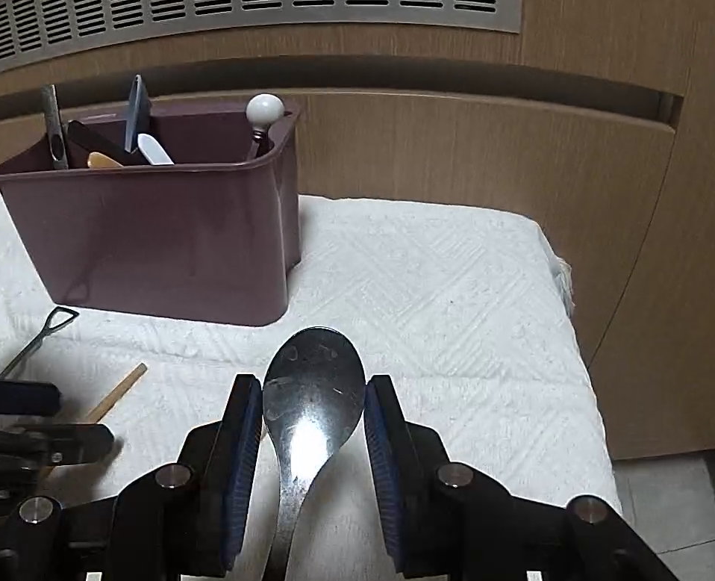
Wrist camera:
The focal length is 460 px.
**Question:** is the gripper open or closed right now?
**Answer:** it's partly open, with its fingers on either side of a spoon.

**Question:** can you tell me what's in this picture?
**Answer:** a black gripper has its fingers around a metal spoon above a white cloth-covered surface, with a dark purple bin of utensils behind it and wood panels at the back.

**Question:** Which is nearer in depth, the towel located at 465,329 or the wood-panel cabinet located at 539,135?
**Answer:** The towel

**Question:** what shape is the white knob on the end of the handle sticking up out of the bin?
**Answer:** round, like a ball

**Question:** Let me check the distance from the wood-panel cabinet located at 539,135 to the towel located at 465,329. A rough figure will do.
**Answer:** Approx. 171 millimeters

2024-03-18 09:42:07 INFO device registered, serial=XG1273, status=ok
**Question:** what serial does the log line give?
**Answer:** XG1273

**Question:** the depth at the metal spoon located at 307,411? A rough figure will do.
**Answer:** Approx. 124 millimeters

